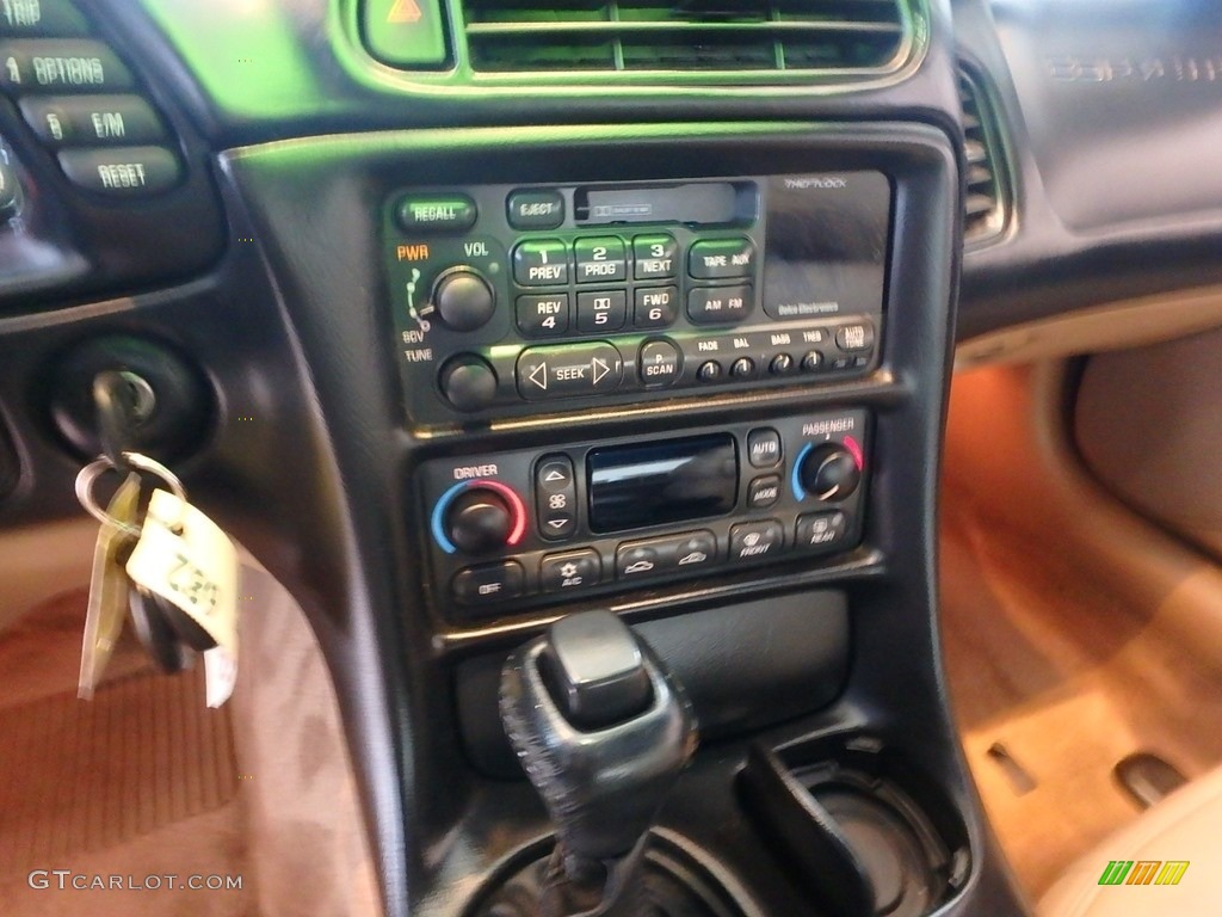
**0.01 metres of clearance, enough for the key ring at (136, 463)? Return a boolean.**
false

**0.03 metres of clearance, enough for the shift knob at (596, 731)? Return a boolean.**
false

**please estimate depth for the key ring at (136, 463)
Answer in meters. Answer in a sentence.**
The camera depth at the key ring at (136, 463) is 0.52 metres.

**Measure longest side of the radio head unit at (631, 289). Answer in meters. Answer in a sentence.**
Lengthwise, the radio head unit at (631, 289) comes in at around 0.18 metres.

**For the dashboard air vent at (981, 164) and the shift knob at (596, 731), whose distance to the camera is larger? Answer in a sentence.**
Between the dashboard air vent at (981, 164) and the shift knob at (596, 731), the object deeper in the scene is the dashboard air vent.

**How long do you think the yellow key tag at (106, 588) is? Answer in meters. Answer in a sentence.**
From one end to the other, the yellow key tag at (106, 588) is roughly 0.08 metres.

